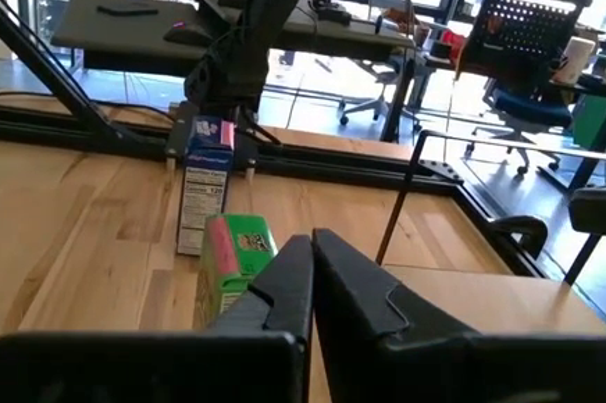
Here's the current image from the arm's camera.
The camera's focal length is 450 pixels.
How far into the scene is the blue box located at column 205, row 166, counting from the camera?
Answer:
40 cm.
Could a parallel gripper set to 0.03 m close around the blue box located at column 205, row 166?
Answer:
No.
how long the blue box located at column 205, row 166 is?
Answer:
14 cm.
